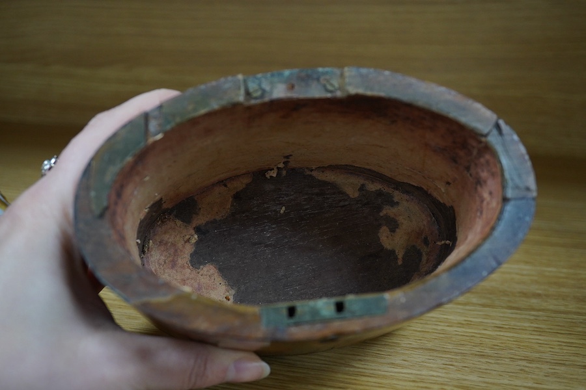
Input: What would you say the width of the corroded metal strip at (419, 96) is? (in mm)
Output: about 11mm
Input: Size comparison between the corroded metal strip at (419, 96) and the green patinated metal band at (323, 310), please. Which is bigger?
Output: the corroded metal strip
